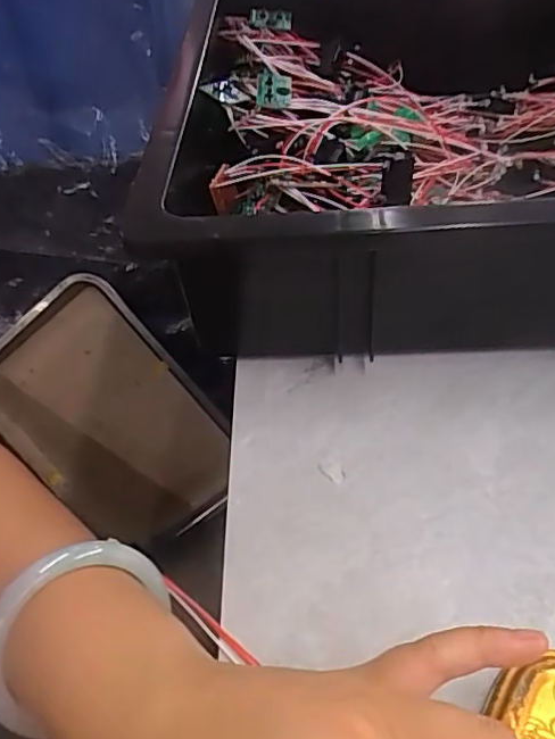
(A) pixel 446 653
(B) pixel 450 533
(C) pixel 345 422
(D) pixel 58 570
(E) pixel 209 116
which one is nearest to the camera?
(A) pixel 446 653

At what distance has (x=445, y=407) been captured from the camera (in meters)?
0.30

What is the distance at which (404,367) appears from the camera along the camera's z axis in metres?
0.32

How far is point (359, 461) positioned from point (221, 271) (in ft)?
0.34

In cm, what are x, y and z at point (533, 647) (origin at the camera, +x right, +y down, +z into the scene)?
(7.3, 7.9, 18.2)

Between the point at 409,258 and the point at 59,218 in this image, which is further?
the point at 59,218

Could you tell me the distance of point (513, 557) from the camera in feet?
0.81

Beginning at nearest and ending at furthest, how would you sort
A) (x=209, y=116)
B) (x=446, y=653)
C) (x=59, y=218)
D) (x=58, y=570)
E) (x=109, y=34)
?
1. (x=446, y=653)
2. (x=58, y=570)
3. (x=209, y=116)
4. (x=109, y=34)
5. (x=59, y=218)

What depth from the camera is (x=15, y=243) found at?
0.73m

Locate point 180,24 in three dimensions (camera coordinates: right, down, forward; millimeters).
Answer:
(-85, -301, 547)

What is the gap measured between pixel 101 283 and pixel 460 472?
59.6 cm

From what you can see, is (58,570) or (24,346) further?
(24,346)

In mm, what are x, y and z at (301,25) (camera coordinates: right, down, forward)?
(17, -244, 443)

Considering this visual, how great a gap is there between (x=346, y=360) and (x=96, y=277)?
523mm

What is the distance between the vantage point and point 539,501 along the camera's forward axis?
0.865 feet

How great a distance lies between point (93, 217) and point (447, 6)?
0.42m

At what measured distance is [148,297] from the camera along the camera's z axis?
2.557 ft

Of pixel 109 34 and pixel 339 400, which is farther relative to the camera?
pixel 109 34

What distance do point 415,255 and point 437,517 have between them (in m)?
0.11

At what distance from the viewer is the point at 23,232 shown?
0.72 meters

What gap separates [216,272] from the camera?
0.27 meters

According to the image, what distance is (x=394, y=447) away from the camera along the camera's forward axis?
0.29 m

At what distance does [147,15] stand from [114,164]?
147mm
